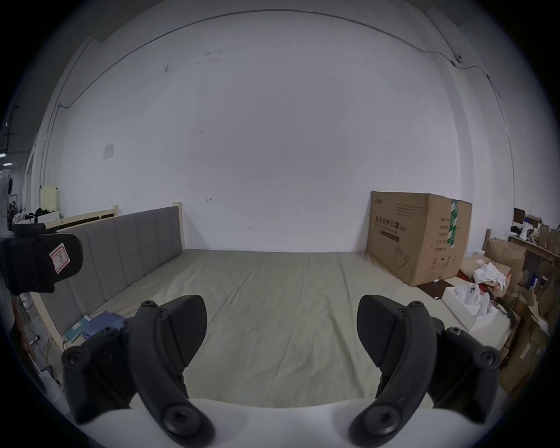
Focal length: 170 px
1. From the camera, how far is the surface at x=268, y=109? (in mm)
1051 mm.
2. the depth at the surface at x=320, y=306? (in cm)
59.7 cm.
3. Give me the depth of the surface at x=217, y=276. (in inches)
32.4 in.
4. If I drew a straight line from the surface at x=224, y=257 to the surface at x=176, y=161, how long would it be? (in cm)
87.8 cm.
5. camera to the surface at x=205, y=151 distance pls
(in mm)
1114 mm.
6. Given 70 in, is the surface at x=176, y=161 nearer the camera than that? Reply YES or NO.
YES.
